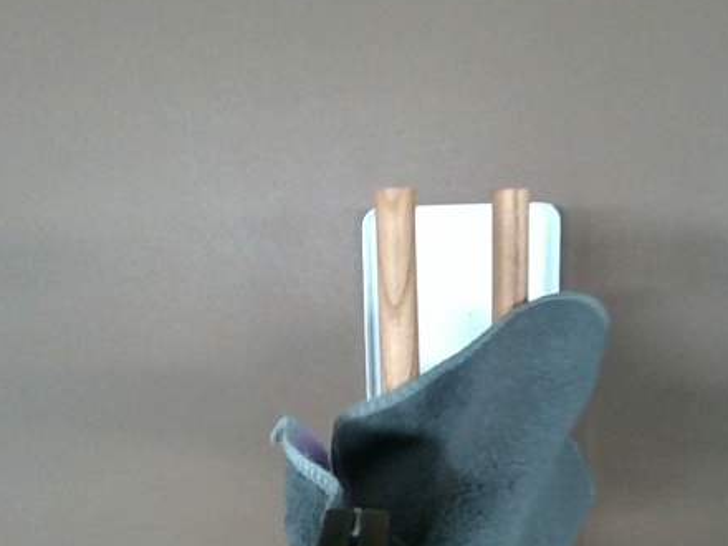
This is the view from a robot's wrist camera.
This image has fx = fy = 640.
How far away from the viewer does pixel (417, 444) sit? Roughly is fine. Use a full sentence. Pixel (417, 444) appears at a camera distance of 18 cm.
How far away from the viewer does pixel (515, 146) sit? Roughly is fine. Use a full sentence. Pixel (515, 146) appears at a camera distance of 35 cm.
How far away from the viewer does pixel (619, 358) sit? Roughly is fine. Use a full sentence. Pixel (619, 358) appears at a camera distance of 34 cm.
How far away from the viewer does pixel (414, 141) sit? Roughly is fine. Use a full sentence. Pixel (414, 141) appears at a camera distance of 36 cm.
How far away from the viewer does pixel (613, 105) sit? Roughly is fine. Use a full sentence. Pixel (613, 105) appears at a camera distance of 33 cm.
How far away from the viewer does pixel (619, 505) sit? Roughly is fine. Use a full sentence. Pixel (619, 505) appears at a camera distance of 34 cm.
